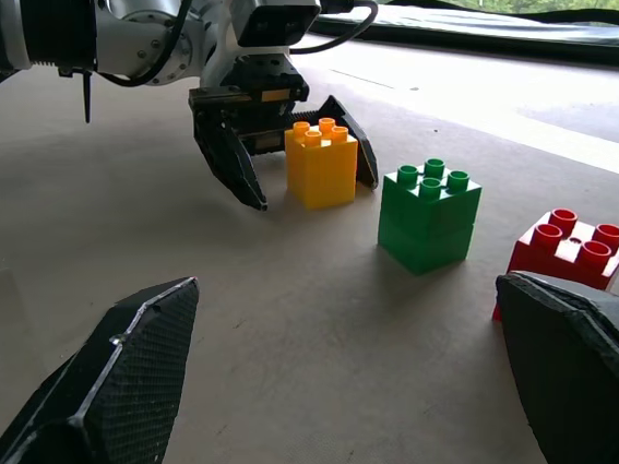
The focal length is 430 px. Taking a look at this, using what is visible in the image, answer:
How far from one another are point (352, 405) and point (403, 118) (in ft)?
0.928

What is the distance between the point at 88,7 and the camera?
268 millimetres

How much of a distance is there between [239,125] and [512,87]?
1.073 feet

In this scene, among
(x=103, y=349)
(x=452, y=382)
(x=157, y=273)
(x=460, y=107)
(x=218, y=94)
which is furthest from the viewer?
(x=460, y=107)

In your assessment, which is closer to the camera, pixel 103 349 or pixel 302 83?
pixel 103 349

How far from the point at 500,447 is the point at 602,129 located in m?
0.328

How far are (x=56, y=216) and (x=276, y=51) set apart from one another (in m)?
0.168

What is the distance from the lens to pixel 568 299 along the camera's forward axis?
0.076m

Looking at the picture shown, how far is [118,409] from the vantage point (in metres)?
0.063

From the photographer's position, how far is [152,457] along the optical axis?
7.4 centimetres

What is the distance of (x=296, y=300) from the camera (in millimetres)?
187

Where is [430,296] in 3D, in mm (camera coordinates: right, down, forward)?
(54, 29, 190)

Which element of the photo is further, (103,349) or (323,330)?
(323,330)

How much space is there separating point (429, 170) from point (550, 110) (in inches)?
10.49

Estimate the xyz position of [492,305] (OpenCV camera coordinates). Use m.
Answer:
(0.079, 0.032, 0.184)

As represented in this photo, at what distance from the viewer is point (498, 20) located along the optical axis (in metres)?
0.689

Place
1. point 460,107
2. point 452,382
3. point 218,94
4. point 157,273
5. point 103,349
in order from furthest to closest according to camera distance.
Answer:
1. point 460,107
2. point 218,94
3. point 157,273
4. point 452,382
5. point 103,349

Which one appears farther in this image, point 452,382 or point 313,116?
point 313,116

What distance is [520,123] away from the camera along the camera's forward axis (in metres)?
0.363

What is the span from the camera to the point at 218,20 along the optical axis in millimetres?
281

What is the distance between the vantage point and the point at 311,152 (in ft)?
0.762

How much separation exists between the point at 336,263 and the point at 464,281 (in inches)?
2.37

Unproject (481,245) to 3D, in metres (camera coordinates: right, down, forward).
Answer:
(0.089, 0.007, 0.221)
